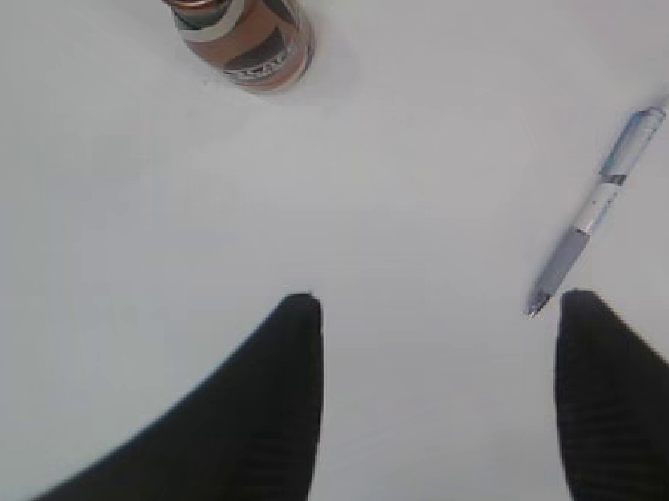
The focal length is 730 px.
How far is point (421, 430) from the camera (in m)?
0.410
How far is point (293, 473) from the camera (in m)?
0.100
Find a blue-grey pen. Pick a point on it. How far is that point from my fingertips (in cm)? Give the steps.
Where the fingertips would meet: at (440, 345), depth ≈ 12.0 cm
Blue-grey pen: at (644, 124), depth ≈ 41.8 cm
Forward = object depth − fingertip depth = 41.8 − 12.0 = 29.8 cm
Right of the fingertips ≈ 12.2 cm
Down from the fingertips ≈ -4.8 cm
Distance = √(forward² + right² + down²) = √(29.8² + 12.2² + (-4.8)²) = 32.6 cm
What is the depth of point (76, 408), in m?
0.414
